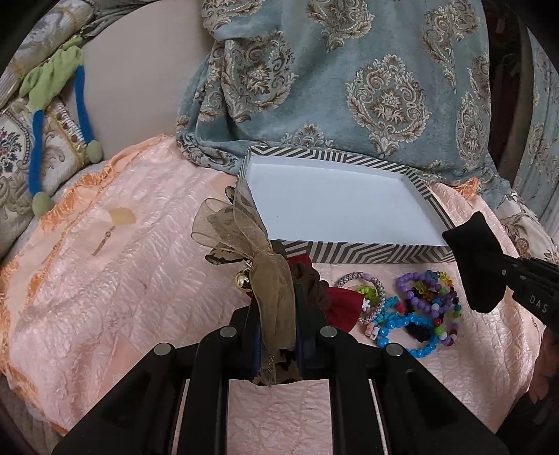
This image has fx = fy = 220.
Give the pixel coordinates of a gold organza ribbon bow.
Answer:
(241, 231)
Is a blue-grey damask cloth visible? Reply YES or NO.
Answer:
YES
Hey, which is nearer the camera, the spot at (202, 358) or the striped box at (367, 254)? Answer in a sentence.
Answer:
Between the spot at (202, 358) and the striped box at (367, 254), the one closer to the camera is the spot at (202, 358).
